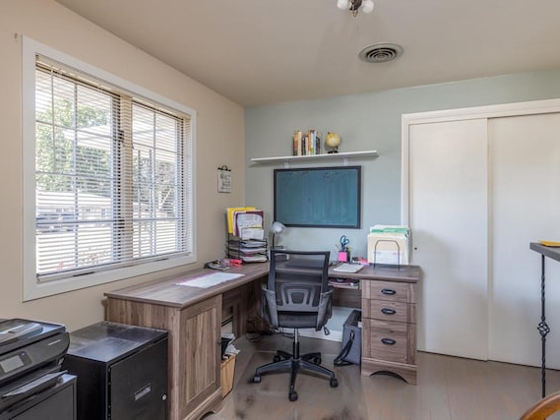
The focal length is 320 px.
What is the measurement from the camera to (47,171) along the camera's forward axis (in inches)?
71.0

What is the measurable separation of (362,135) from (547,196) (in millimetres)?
1659

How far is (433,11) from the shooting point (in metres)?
1.81

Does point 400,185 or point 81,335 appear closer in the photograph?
point 81,335

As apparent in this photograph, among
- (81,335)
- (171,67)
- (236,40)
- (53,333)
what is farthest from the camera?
(171,67)

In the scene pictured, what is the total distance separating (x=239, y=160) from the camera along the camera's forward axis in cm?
358

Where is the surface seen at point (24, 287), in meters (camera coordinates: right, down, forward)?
(-1.30, 0.39, 1.67)

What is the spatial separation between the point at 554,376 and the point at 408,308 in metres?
1.34

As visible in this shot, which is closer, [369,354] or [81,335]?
[81,335]

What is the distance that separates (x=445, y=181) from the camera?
287 centimetres

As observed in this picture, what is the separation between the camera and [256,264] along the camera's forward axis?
3059 mm

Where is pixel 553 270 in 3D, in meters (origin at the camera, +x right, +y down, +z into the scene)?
(2.28, 0.50, 2.55)

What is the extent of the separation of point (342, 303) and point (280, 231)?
96cm

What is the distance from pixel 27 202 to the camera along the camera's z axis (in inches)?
66.4

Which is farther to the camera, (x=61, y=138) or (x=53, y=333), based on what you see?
(x=61, y=138)

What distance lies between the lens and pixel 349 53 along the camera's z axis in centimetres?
231

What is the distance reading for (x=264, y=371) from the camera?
2.47m

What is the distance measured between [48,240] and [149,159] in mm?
910

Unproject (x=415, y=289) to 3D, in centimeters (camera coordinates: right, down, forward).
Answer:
(105, 61, 240)

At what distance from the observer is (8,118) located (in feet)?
5.32

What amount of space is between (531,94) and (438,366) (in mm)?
2428

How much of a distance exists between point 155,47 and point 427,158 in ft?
8.06

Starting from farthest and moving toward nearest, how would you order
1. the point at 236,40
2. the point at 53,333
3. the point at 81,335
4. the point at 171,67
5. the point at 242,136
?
the point at 242,136
the point at 171,67
the point at 236,40
the point at 81,335
the point at 53,333
